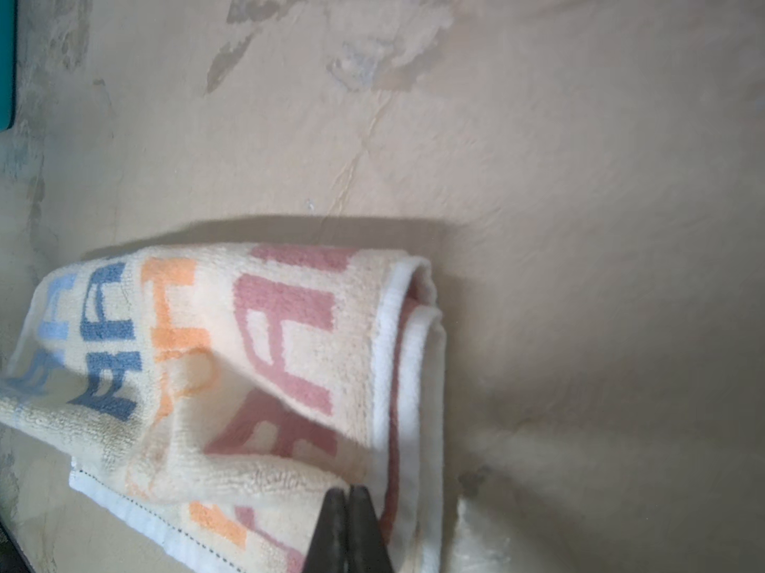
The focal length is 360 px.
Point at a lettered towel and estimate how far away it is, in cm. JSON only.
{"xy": [143, 353], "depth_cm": 17.2}
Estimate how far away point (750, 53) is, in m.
0.072
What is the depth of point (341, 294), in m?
0.104
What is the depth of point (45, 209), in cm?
29.7
